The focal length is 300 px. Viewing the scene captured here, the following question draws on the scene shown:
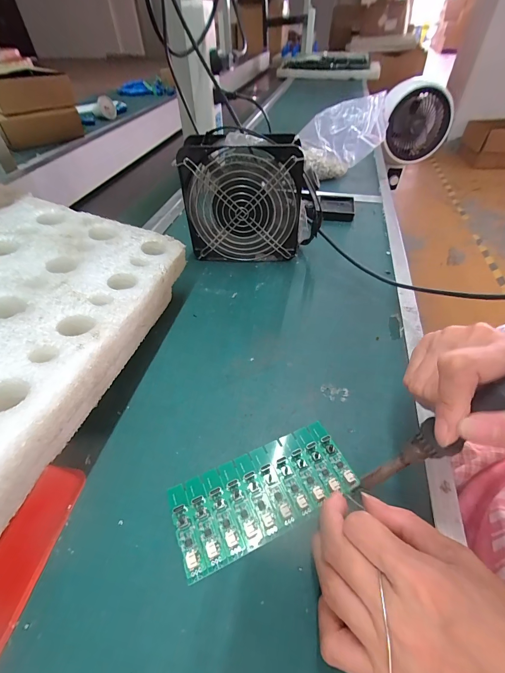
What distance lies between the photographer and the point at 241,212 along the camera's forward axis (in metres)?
0.393

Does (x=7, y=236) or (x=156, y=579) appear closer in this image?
(x=156, y=579)

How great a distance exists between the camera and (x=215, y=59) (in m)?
0.488

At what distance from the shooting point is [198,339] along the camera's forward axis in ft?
1.120

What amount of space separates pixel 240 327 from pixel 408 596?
26.6cm

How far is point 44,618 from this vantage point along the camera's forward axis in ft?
0.608

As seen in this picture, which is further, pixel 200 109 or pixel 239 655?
pixel 200 109

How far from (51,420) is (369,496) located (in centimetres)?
21.1

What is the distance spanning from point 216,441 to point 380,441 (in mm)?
138

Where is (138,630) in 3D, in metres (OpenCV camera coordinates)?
(-0.068, 0.175, 0.181)

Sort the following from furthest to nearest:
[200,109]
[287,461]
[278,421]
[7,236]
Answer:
1. [200,109]
2. [7,236]
3. [278,421]
4. [287,461]

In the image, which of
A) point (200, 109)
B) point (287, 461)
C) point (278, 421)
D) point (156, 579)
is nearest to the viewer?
point (156, 579)

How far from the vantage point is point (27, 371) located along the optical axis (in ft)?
0.645

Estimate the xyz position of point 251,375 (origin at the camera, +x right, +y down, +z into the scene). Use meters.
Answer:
(-0.001, 0.040, 0.309)

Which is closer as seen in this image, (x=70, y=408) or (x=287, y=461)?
(x=70, y=408)

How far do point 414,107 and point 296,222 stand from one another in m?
1.105

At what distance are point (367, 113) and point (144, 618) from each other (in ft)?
2.505

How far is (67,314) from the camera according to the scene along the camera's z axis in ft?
0.792

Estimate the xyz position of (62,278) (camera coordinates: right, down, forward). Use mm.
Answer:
(-170, -52, 272)

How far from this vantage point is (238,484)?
234 millimetres

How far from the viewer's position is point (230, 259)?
1.467 ft

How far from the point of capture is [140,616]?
18.5cm

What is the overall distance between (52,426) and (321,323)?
0.921 ft
